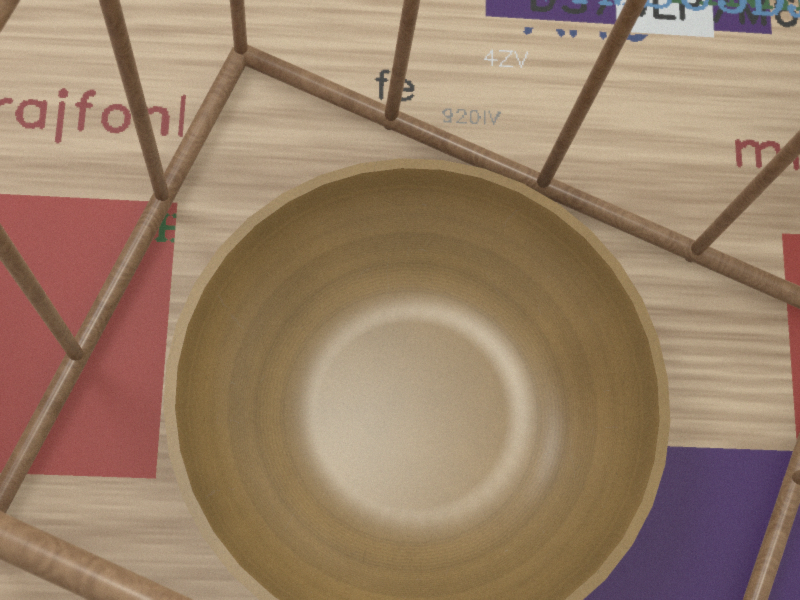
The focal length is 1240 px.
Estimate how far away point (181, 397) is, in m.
0.328
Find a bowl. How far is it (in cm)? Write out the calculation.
Location: (416, 393)
Edges: (165, 379), (667, 379)
Size in pixels = 667 - 165 = 502 px
Actual size: about 13.5 cm
Distance = focal length * actual size / size in pixels = 1240 * 13.5 / 502 = 33.3 cm
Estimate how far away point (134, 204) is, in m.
0.372
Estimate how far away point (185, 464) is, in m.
0.321
